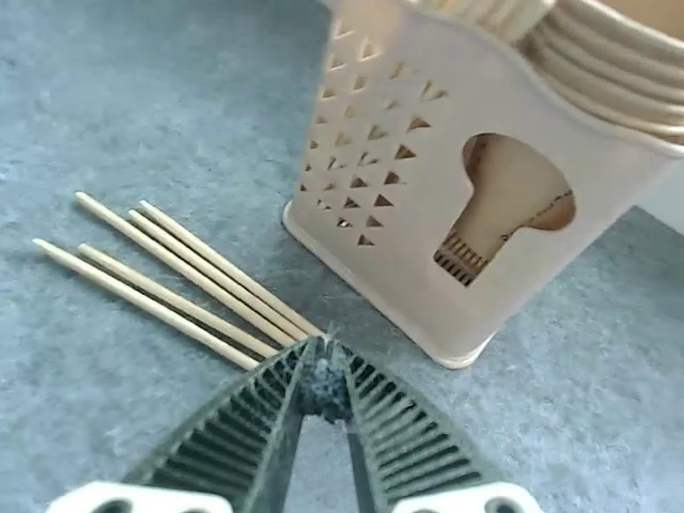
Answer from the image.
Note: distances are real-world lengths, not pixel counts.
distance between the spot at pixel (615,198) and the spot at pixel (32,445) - 23.4cm
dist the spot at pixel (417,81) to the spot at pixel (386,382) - 12.6cm
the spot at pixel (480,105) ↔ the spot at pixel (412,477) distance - 13.7cm
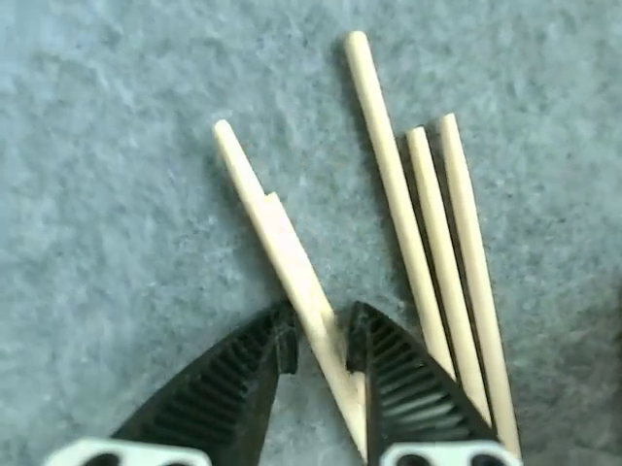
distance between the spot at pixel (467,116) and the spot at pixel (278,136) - 5.2cm
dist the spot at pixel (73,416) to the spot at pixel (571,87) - 16.1cm
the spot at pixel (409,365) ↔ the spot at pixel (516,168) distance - 6.5cm
